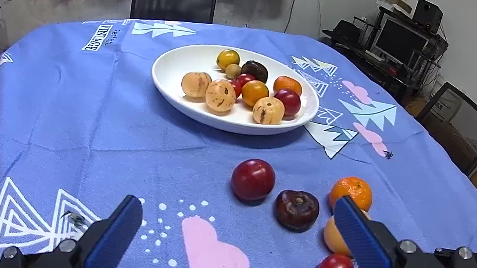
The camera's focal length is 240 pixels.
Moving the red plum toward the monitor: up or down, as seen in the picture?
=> up
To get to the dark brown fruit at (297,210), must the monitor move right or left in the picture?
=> left
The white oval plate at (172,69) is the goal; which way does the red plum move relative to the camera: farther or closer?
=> farther
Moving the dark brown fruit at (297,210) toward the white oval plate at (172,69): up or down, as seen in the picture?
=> up
